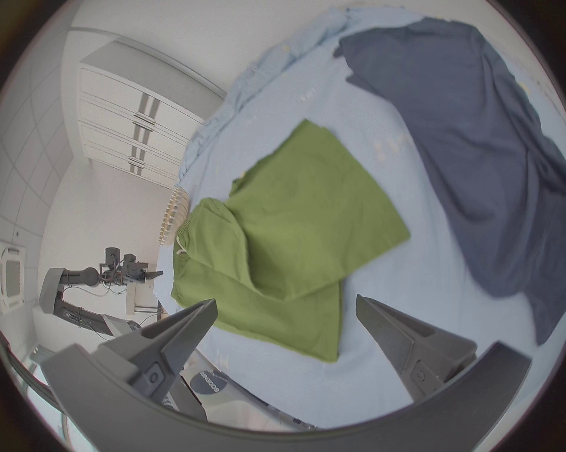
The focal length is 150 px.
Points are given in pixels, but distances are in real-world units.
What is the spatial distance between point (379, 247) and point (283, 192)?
6.02 inches

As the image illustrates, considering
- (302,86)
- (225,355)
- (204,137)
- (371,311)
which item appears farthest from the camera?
(204,137)

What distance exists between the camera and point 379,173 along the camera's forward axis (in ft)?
0.480

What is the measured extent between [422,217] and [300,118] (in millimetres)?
279

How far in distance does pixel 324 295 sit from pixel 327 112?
0.283m

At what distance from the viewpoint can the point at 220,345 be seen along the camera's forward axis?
241mm

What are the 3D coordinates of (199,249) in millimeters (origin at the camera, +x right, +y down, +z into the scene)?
(-182, 50, 308)

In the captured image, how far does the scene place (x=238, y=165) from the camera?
15.22 inches

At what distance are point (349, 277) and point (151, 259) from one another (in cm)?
358.9

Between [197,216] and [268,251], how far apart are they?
24.1cm

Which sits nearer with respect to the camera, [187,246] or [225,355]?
[225,355]

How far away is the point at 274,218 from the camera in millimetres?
222

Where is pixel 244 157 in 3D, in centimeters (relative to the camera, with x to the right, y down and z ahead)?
(-9.8, -18.1, 37.3)

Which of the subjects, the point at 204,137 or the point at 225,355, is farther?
the point at 204,137

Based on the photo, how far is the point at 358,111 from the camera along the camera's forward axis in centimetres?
18.2

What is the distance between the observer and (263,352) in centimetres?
18.0

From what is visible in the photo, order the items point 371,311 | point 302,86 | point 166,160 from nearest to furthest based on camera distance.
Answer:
point 371,311
point 302,86
point 166,160

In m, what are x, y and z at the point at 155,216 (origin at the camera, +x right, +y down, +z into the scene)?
(-2.265, -0.174, 2.246)

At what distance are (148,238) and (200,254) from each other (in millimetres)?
3070

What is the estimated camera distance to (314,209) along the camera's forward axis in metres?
0.185

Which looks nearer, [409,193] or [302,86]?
[409,193]

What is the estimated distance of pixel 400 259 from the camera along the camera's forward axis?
0.116 metres

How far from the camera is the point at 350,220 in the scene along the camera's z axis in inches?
5.88
